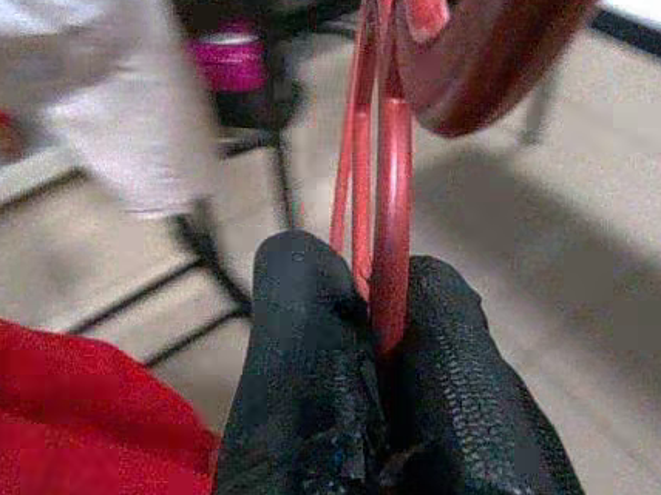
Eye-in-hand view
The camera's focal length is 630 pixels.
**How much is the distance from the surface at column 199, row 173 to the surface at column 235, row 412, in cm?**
Around 65.6 centimetres

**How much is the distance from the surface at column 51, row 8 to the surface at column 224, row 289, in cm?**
Around 59.7 centimetres

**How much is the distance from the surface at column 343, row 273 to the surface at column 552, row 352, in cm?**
Around 96.3 centimetres

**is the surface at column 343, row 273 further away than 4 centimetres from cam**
Yes

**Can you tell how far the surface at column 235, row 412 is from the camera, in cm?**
Around 6.4 centimetres

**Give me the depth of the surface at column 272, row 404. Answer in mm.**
Around 61 millimetres

